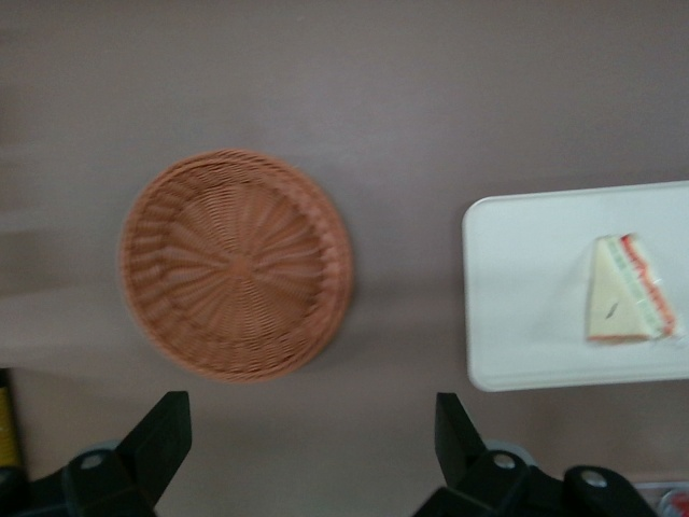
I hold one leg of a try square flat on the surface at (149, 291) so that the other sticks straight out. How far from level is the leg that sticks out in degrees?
35

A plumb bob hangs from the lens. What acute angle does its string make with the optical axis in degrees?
8

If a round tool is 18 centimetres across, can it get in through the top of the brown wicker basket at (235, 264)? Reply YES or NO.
YES

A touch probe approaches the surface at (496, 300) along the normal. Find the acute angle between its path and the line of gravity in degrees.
0

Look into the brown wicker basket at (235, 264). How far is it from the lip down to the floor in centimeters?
4

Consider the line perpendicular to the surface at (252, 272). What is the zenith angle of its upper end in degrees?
1

